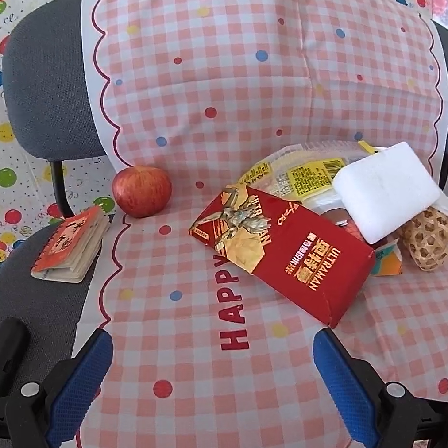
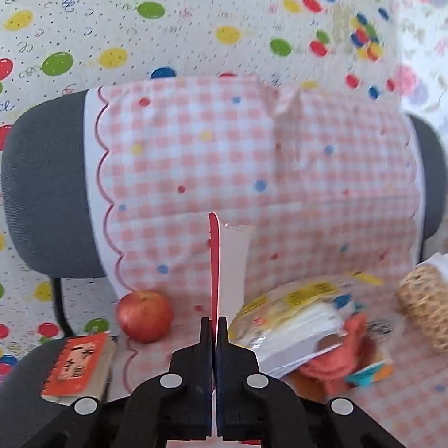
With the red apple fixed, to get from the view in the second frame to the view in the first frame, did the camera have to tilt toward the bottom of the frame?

yes

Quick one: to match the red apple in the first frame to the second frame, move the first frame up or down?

down

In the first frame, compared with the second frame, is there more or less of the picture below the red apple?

more

